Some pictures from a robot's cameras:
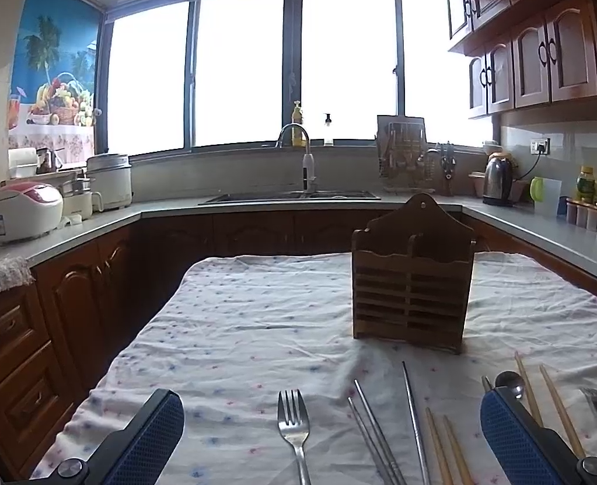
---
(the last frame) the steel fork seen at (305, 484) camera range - 0.222 meters
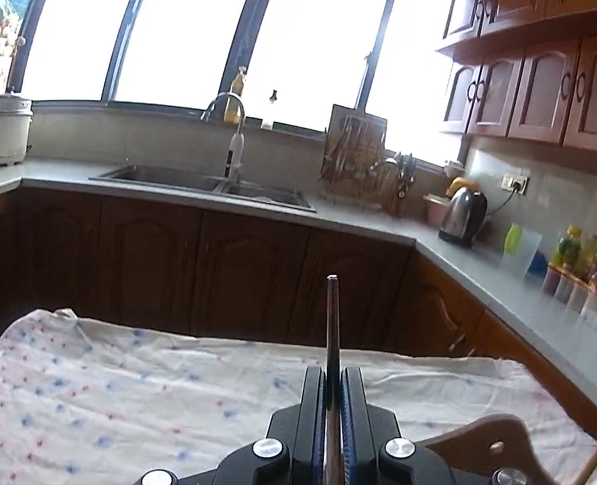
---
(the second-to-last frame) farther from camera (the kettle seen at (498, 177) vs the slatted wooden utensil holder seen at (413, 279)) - the kettle
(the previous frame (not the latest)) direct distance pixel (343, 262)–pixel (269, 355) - 0.378 meters
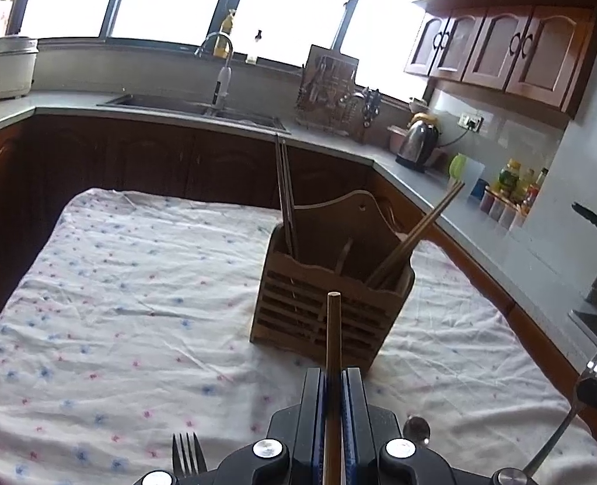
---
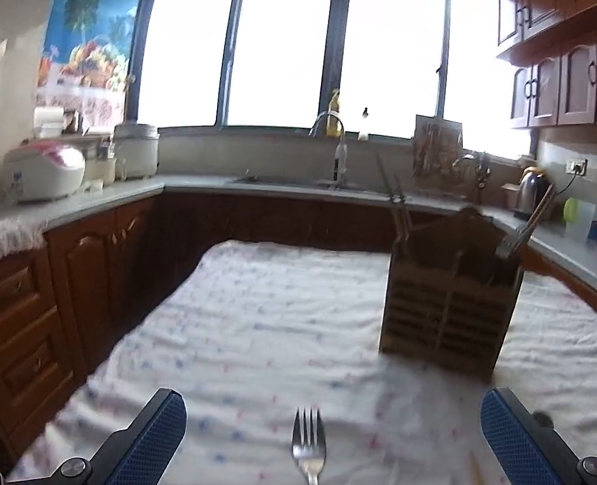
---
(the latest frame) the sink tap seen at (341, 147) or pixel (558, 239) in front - pixel (558, 239)
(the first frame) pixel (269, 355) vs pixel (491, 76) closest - pixel (269, 355)
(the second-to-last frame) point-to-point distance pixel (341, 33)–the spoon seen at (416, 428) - 2.065 meters
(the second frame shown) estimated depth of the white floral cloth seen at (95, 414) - 0.255 meters
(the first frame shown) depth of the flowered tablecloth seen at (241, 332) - 0.477 meters
